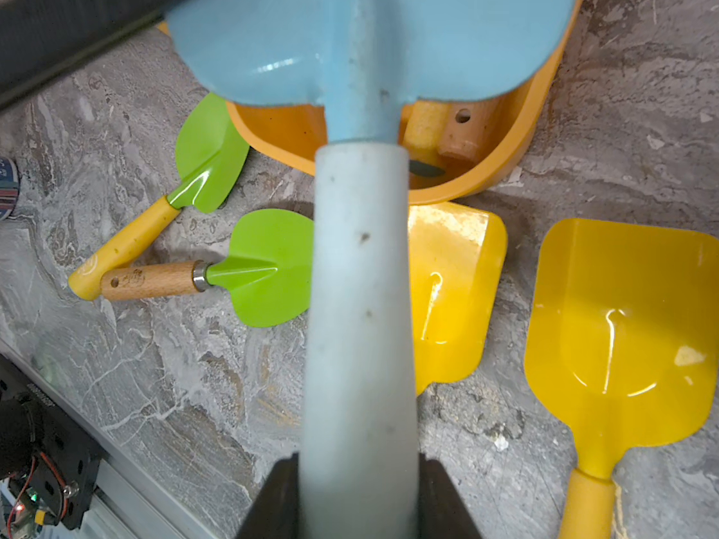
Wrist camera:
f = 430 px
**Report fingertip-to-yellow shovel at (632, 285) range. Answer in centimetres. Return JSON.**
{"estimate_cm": 14.7}

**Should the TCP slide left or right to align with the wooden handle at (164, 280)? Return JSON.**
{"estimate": "left"}

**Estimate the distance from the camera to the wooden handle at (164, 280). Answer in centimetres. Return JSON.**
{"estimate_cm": 30.2}

